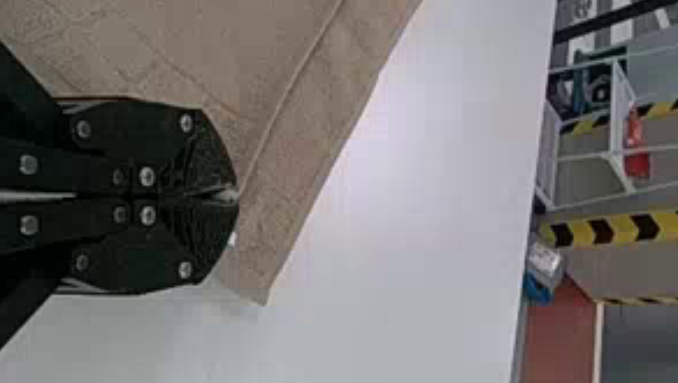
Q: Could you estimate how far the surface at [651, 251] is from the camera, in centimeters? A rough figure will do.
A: 213 centimeters
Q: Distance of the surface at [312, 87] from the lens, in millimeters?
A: 338 millimeters
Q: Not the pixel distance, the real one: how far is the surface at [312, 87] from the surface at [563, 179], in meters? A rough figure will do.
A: 2.37 meters
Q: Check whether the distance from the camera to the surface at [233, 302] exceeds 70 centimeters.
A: no
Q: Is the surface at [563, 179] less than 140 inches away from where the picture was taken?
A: yes
